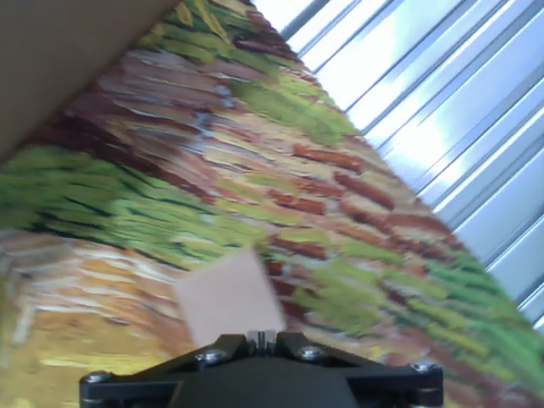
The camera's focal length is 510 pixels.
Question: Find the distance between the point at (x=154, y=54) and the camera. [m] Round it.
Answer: about 0.40m

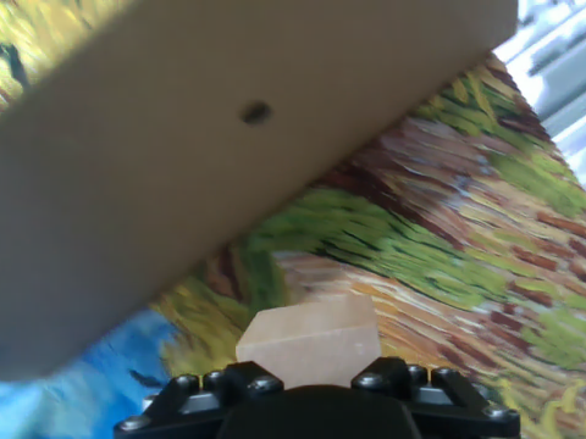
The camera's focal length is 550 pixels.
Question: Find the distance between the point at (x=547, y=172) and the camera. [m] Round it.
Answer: about 0.52m

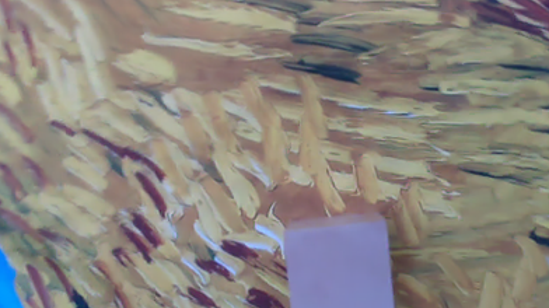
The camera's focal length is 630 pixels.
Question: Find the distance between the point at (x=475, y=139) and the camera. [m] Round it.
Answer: about 0.40m

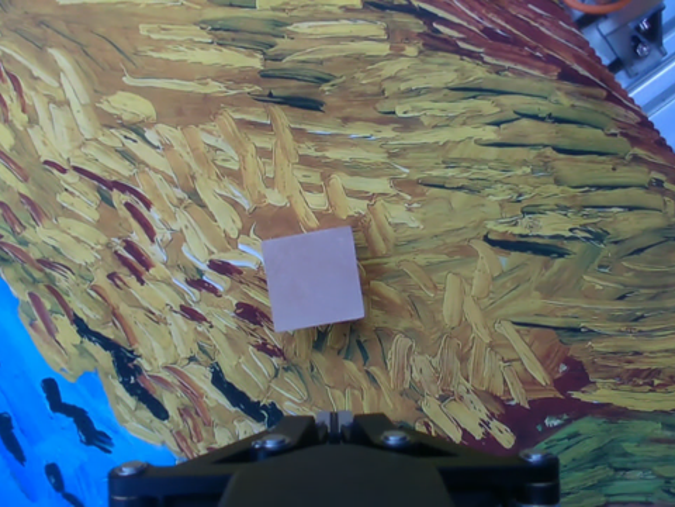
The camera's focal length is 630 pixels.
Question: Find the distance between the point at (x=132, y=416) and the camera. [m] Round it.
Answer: about 0.46m

